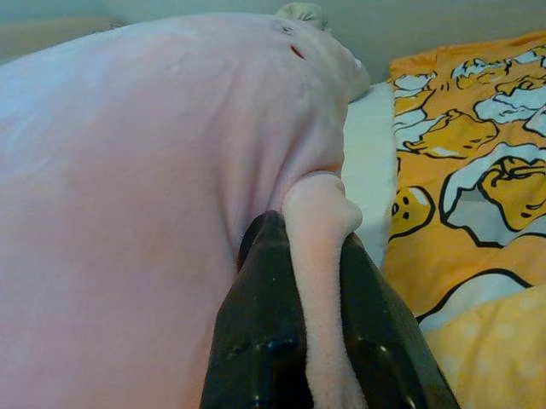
At what distance from the camera does the spot at <158, 169> appear in centimetres? Answer: Looks like 9.1cm.
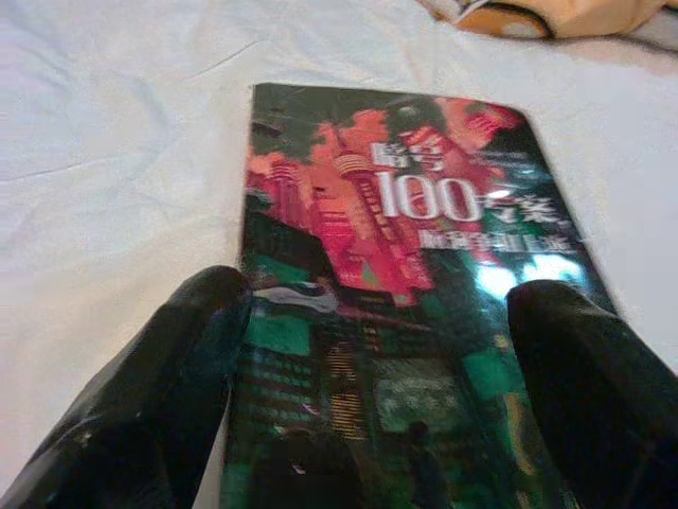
At what distance from the camera does the spot at <415, 282> appear in centimetres? Answer: Looks like 12.8cm.
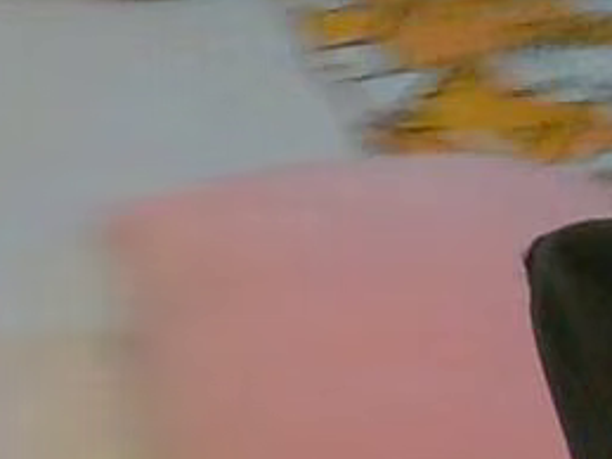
At what distance from the camera does the spot at <386, 41> appear in centimetres? Answer: Looks like 92.4cm.
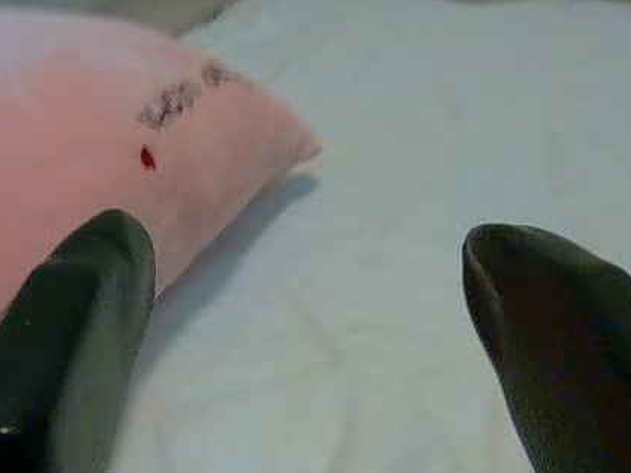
At what distance from the camera does the spot at <376, 313> appear in centimetres? Answer: Looks like 33.0cm.
